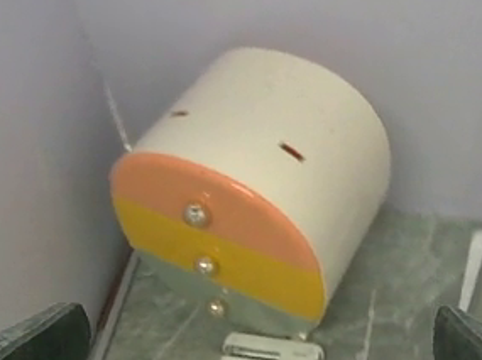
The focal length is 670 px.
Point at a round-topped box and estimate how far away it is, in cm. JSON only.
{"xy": [254, 183], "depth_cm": 53.2}
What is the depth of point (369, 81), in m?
0.69
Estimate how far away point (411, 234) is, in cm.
79.8
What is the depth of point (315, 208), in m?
0.56
